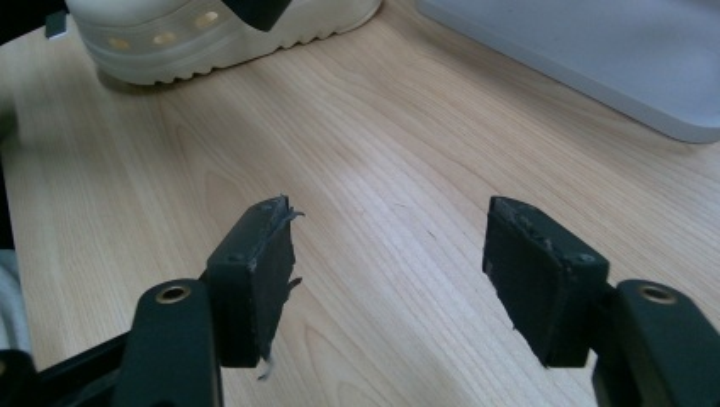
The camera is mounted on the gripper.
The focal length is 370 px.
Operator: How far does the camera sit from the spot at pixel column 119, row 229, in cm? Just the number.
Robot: 23.1
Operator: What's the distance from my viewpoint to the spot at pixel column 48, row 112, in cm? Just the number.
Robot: 30.9
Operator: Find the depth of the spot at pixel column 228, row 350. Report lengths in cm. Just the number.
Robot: 7.5
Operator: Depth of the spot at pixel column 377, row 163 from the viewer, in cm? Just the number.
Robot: 22.9
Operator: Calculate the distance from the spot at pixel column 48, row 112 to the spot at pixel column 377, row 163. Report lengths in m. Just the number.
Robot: 0.290
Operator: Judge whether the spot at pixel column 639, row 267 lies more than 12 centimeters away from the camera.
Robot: Yes.
